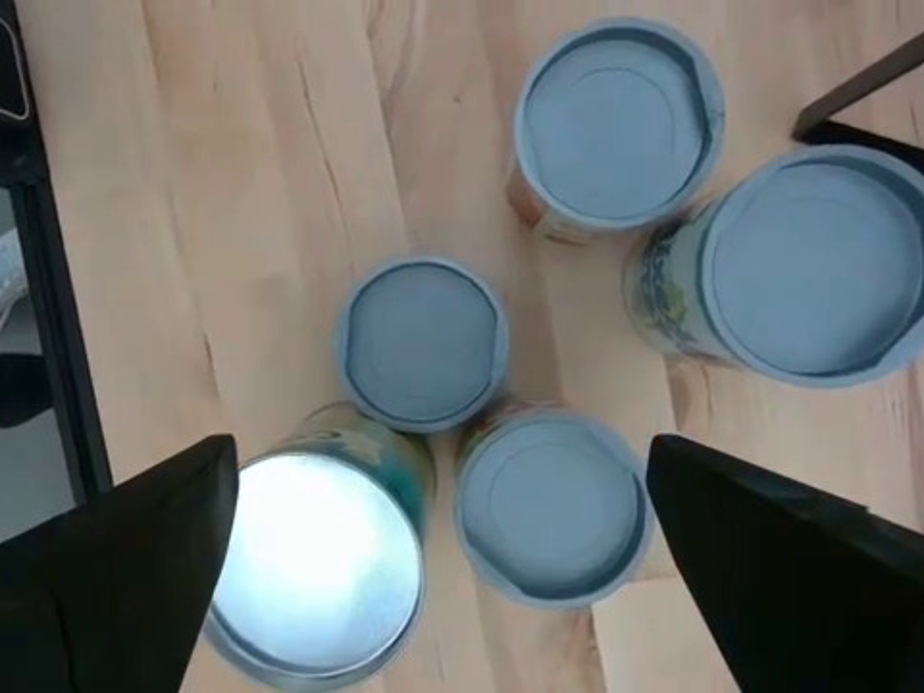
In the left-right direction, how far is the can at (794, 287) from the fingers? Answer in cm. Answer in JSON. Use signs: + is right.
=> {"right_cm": 10}
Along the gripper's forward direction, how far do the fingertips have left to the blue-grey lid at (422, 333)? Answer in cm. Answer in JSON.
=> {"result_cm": 12}
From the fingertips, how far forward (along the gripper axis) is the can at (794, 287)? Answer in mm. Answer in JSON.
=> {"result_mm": 73}
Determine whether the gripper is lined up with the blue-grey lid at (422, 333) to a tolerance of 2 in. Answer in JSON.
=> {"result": true}
